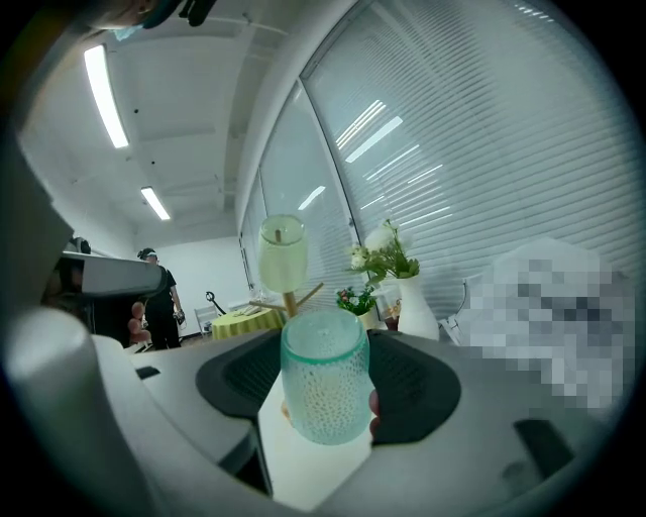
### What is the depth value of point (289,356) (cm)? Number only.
7.9

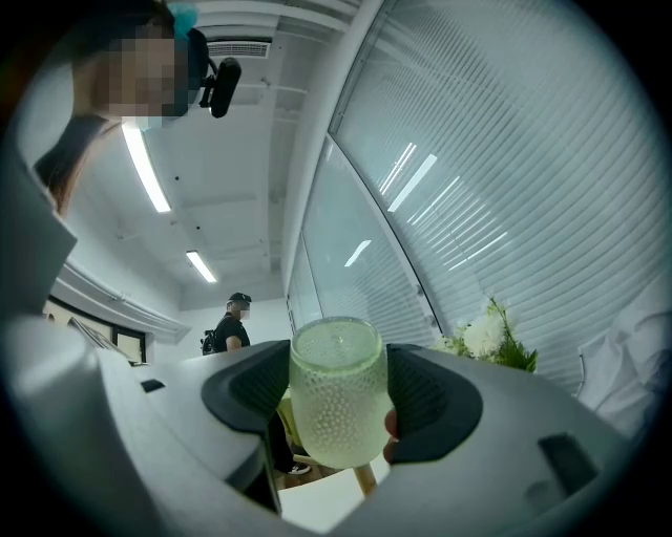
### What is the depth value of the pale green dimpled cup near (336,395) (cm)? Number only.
7.0

